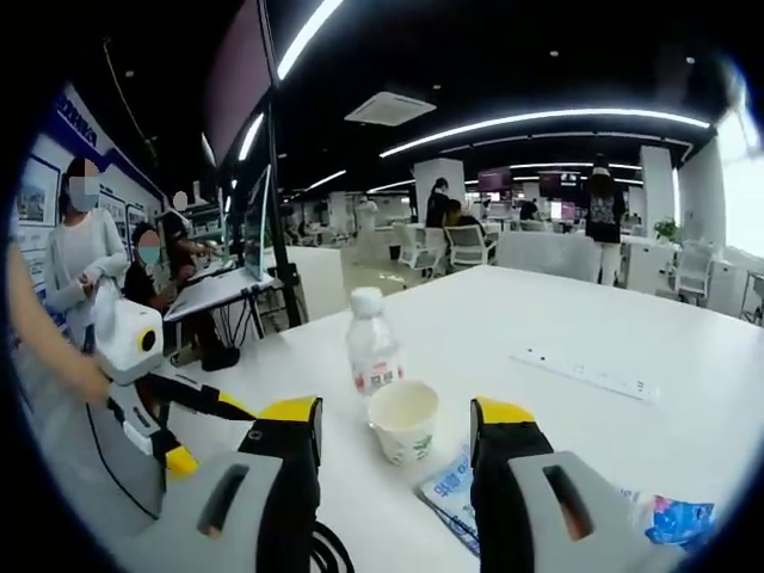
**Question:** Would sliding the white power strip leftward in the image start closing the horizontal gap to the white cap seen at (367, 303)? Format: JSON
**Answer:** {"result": "yes"}

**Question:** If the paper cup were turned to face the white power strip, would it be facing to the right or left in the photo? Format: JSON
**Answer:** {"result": "right"}

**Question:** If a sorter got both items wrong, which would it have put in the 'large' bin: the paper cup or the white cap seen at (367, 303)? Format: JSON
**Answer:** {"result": "the white cap"}

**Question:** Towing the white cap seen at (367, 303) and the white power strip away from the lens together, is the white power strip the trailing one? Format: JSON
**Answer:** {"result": "no"}

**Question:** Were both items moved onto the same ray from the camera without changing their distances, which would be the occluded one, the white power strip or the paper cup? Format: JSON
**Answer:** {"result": "the white power strip"}

